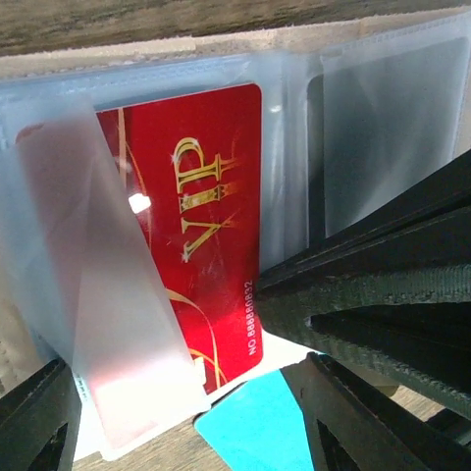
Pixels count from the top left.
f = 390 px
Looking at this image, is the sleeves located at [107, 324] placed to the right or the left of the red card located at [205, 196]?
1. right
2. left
2
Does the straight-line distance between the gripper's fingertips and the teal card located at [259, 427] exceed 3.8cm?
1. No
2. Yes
2
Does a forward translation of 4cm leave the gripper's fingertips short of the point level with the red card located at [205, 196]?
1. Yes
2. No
2
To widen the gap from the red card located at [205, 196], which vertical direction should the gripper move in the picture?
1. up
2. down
2
